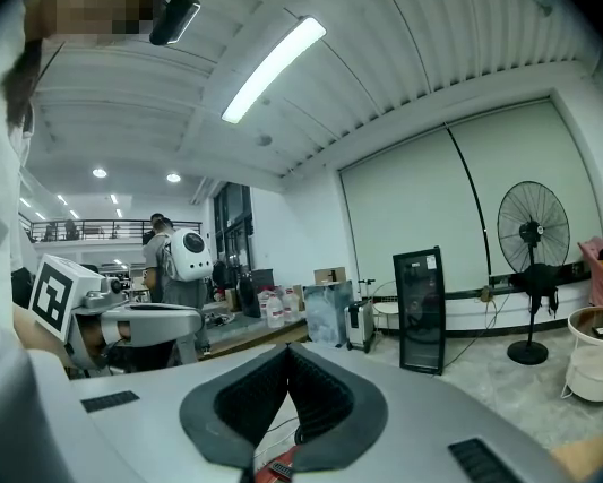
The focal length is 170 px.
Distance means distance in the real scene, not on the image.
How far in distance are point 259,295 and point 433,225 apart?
9.481 ft

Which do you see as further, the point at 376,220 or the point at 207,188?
the point at 207,188

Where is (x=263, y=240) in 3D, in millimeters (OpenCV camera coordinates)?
(-934, -34, 4038)

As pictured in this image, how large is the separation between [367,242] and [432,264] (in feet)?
4.631

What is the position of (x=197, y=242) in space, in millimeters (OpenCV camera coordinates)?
(-803, -3, 1170)

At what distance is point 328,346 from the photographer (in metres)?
2.007

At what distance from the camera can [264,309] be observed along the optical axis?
2732 millimetres

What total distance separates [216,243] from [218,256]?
0.583 metres

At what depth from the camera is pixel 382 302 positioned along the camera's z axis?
228.8 centimetres

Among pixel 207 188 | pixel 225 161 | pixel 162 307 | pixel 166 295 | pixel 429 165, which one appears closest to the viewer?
pixel 162 307

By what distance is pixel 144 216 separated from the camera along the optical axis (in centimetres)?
487.9

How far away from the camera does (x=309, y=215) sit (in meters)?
3.086

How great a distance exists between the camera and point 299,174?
124.52 inches

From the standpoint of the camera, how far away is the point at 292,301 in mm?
2813

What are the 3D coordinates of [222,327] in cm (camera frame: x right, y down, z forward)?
(-125.3, 135.7, 230.0)

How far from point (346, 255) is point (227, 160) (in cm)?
250.9

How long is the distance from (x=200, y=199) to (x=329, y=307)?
24.742 ft

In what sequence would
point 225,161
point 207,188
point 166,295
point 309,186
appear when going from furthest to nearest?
point 207,188 → point 309,186 → point 225,161 → point 166,295

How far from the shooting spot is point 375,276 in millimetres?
2447

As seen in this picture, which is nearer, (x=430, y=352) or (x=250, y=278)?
(x=430, y=352)

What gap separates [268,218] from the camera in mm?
3902

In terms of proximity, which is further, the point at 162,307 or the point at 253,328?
the point at 253,328

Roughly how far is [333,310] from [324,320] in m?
0.220
